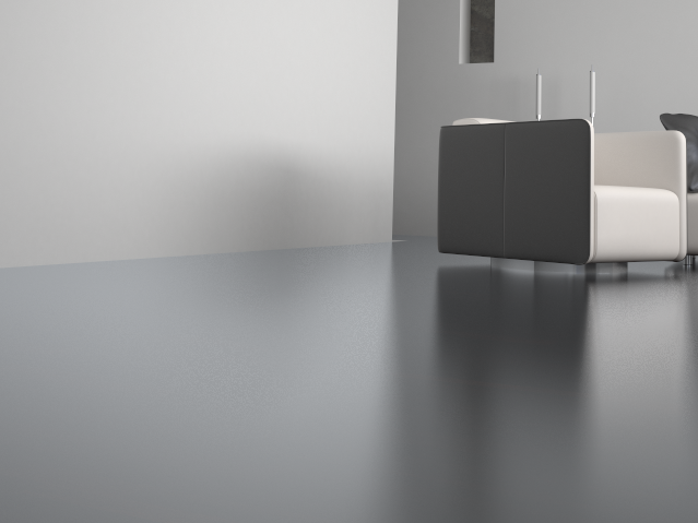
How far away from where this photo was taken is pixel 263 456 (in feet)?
3.67

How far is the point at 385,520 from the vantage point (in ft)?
3.02

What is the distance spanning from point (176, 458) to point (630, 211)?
343cm

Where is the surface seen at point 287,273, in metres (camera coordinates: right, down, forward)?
(-0.23, 0.04, 3.75)

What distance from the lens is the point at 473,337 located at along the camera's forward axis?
2123mm

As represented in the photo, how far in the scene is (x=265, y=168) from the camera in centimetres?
527

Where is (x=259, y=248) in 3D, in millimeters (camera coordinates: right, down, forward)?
(-485, -74, 5266)

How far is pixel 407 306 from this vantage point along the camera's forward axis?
2713mm

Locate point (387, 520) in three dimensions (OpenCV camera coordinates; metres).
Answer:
(0.03, 0.23, 0.92)

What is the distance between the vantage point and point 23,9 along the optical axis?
3549 mm

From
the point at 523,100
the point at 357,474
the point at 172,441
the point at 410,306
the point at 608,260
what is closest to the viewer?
the point at 357,474

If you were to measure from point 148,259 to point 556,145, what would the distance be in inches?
73.1

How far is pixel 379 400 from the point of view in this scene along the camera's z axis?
56.8 inches

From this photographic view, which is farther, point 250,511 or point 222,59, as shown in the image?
point 222,59

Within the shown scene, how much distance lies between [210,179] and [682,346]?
309 cm

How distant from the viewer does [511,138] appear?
4.31m

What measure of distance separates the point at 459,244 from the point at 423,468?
353cm

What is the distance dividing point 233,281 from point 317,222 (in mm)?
2560

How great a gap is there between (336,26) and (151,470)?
519 cm

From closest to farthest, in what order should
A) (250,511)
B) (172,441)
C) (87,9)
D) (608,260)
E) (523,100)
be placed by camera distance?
(250,511) → (172,441) → (87,9) → (608,260) → (523,100)

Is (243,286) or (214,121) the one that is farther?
(214,121)

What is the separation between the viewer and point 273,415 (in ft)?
4.34

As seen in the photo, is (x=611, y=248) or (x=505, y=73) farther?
(x=505, y=73)
